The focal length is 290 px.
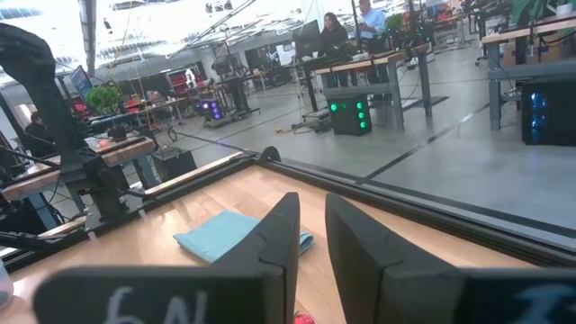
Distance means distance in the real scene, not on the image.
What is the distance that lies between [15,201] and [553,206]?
3.039m

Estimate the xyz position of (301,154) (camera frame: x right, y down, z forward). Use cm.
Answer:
(17.2, -7.4, 349.3)

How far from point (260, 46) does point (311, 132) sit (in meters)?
1.920

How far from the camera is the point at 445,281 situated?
3.9 centimetres

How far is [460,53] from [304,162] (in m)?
3.050

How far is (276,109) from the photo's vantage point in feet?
17.233

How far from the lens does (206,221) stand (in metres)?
0.539

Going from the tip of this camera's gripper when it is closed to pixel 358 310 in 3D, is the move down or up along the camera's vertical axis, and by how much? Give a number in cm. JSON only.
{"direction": "down", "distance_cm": 1.9}

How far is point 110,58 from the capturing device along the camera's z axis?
4478 millimetres

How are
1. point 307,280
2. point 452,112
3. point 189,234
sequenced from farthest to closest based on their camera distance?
point 452,112 > point 189,234 > point 307,280

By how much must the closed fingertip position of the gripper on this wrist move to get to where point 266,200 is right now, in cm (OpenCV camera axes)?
(-5.0, 6.1, 47.4)

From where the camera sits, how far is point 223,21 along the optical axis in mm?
4846

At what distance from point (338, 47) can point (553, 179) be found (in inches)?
96.53

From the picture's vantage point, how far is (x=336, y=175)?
106.62 inches

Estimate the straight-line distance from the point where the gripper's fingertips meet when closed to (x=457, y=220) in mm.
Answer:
316

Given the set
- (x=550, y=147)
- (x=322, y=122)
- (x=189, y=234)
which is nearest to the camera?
(x=189, y=234)

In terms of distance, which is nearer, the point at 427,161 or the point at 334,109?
the point at 427,161

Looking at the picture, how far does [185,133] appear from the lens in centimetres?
510.8

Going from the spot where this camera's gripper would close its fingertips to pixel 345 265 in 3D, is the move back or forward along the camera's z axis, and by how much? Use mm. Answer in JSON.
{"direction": "back", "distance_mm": 28}

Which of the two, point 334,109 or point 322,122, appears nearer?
point 334,109

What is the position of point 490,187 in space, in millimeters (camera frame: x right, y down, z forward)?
(1335, 178, 1892)

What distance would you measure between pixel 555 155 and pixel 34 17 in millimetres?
5943

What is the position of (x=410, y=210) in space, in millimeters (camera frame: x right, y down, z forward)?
(171, 68, 399)

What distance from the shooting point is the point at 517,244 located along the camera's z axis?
0.974 feet

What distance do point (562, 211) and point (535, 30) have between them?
140.5cm

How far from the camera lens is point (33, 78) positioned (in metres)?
0.558

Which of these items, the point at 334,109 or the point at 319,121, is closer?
the point at 334,109
